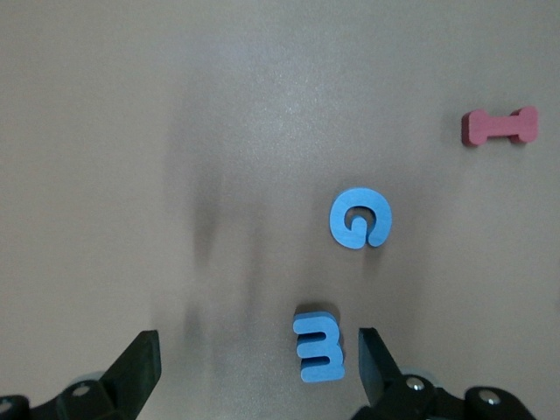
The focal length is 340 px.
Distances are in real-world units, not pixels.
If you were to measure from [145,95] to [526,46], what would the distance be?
19.4 cm

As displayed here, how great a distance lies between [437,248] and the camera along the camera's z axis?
17.7 cm

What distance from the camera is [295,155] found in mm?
177

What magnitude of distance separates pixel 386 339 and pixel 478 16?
0.171 m

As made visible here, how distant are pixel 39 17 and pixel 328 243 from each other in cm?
19.6

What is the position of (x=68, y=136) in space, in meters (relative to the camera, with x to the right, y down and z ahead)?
(-0.117, -0.041, 0.185)

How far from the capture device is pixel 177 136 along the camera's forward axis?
0.593 feet

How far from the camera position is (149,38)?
177 mm

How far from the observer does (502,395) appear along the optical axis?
94 millimetres

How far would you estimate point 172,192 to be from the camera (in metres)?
0.184

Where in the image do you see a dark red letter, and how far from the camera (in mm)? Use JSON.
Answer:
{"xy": [499, 126], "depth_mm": 162}

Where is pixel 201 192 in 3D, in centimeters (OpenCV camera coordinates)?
(-4.3, -1.0, 18.2)

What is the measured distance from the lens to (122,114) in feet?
0.595

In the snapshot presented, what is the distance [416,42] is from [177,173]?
0.140 metres

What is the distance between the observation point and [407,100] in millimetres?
171
